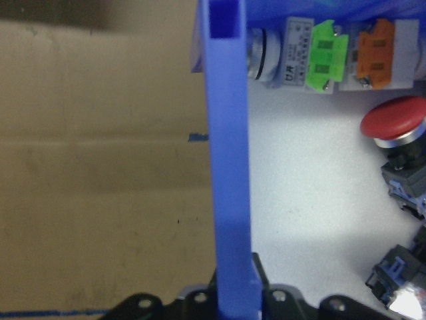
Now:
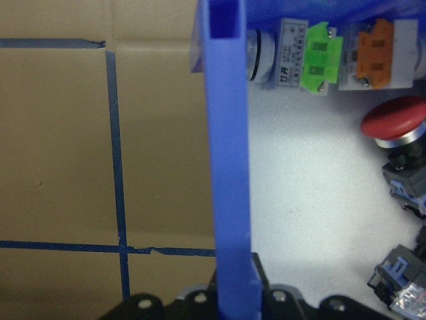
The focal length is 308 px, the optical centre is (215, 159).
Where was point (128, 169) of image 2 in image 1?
out of view
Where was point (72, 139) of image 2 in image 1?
out of view
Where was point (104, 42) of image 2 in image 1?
out of view
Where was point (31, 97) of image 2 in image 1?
out of view
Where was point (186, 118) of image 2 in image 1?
out of view
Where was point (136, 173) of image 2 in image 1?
out of view
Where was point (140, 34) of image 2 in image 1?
out of view
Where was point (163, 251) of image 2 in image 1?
out of view
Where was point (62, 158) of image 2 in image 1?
out of view
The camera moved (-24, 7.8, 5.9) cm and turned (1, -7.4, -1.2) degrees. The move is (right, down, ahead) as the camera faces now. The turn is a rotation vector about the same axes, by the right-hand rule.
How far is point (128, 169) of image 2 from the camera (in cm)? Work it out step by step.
In image 1: out of view, so can't triangulate
Depth by eye ≈ 35.7 cm
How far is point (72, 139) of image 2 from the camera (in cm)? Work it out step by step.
In image 1: out of view, so can't triangulate
Depth by eye ≈ 35.2 cm
